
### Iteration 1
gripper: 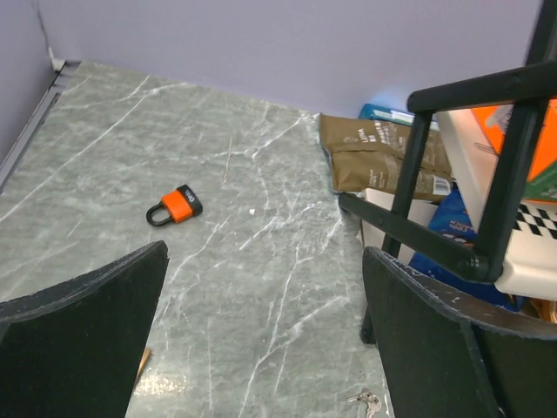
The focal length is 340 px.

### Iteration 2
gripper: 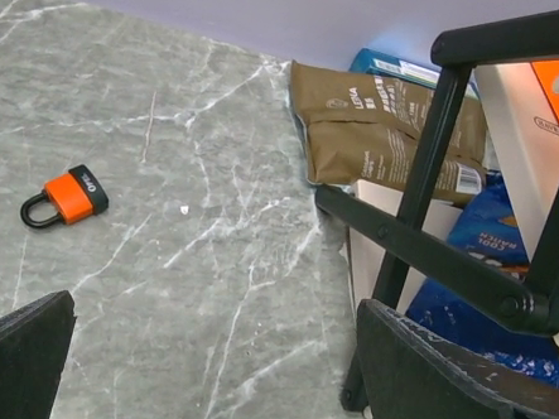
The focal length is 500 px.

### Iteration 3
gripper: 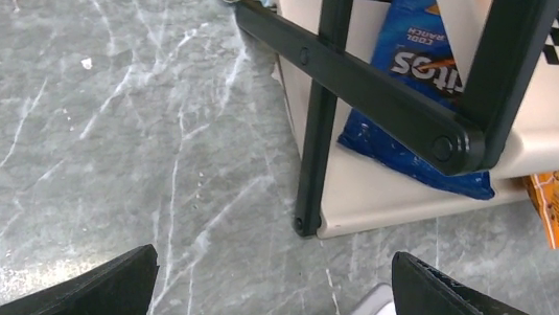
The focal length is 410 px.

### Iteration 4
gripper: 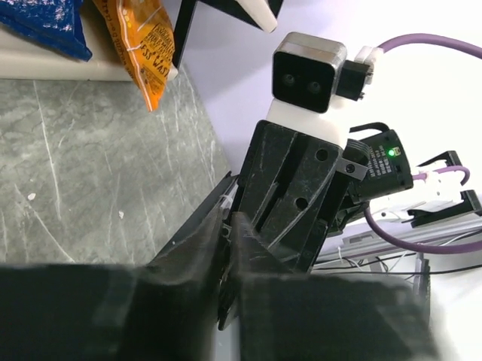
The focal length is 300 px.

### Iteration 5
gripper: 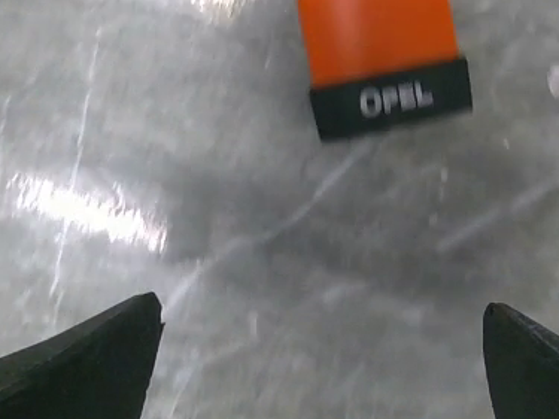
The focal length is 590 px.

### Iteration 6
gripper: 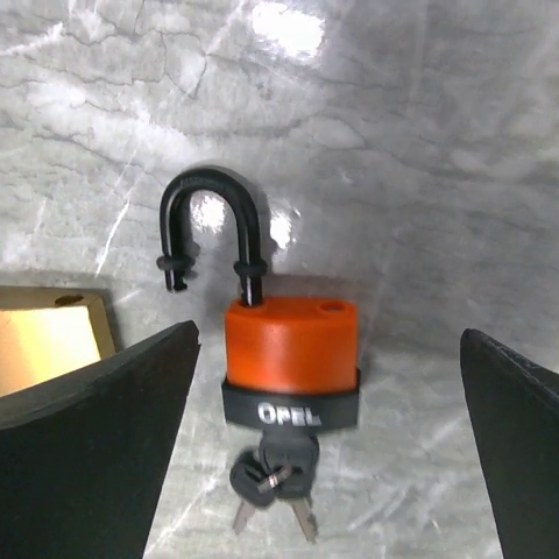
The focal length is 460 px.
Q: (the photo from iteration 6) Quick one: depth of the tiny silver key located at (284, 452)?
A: 16.5 cm.
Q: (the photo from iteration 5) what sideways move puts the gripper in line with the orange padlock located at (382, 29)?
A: Right 1.6 cm.
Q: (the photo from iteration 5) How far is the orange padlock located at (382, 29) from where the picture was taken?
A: 15.9 cm.
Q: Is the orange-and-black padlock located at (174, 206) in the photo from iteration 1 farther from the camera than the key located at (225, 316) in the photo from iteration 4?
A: Yep.
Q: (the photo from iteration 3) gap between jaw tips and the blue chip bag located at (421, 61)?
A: 33.9 cm.
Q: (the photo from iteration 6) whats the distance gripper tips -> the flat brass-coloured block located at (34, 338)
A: 9.8 cm.
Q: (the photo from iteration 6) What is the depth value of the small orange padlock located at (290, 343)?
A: 13.9 cm.
